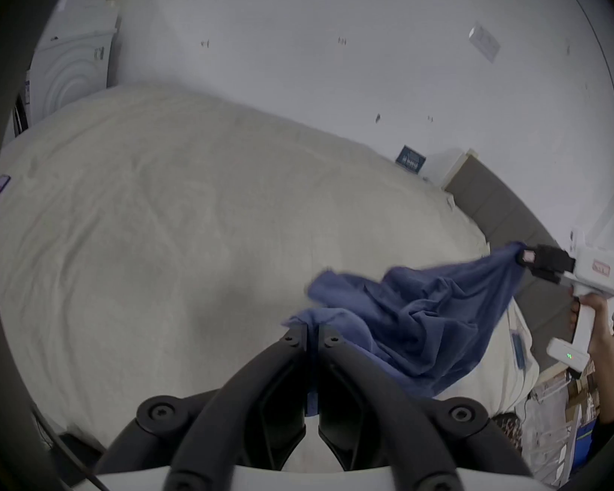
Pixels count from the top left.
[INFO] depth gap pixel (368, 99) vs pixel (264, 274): 55.4 cm.
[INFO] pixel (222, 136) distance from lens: 52.5 cm.
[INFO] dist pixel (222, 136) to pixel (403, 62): 93.1 cm.
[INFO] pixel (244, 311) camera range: 26.5 cm.
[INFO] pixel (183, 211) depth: 31.9 cm.
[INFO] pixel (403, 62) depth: 69.7 cm.
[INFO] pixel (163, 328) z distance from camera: 20.6 cm.
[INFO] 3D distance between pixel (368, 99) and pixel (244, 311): 108.6 cm.
